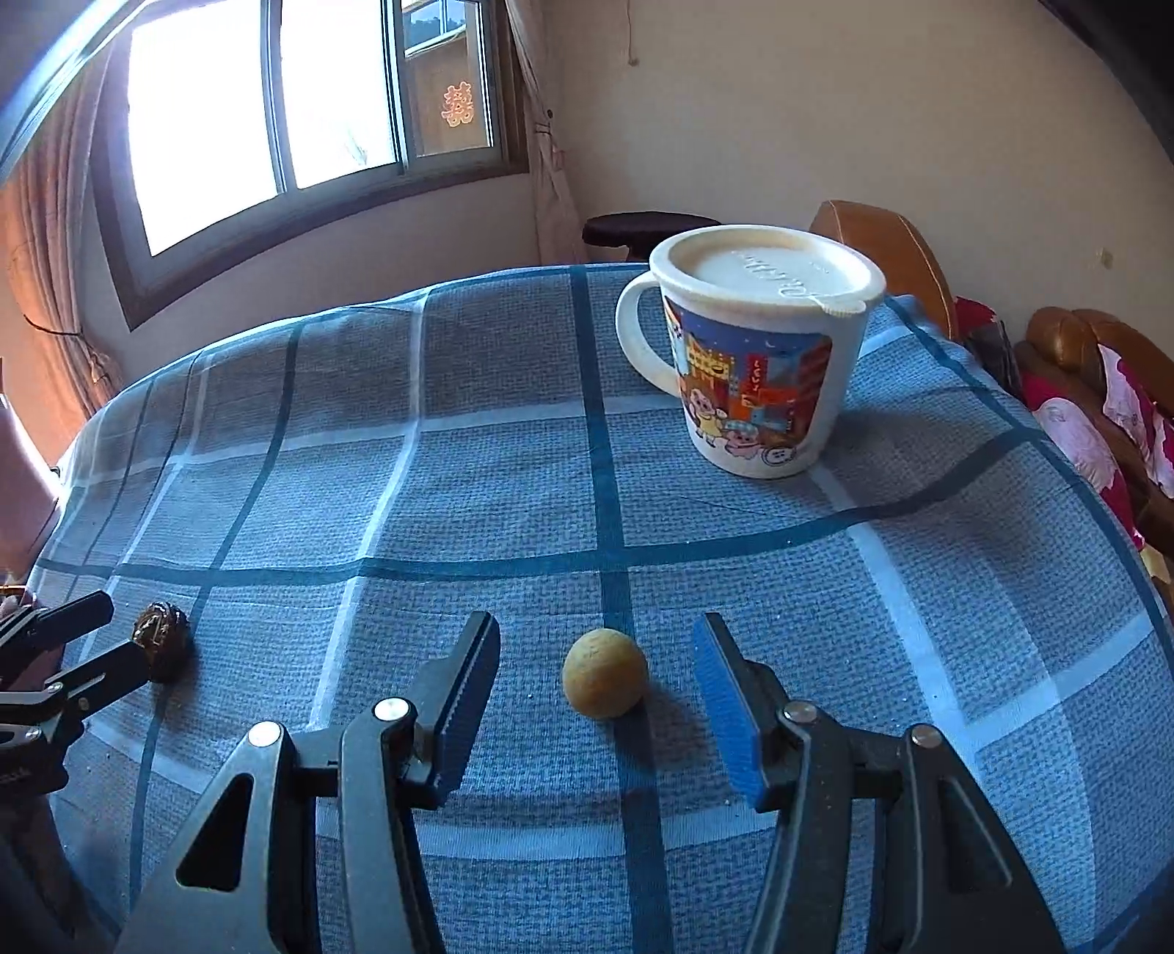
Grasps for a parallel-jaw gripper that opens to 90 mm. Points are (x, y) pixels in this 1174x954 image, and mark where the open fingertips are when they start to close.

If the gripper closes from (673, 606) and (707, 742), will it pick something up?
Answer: No

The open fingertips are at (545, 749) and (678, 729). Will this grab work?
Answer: No

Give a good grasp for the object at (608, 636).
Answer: [[531, 685], [681, 677]]

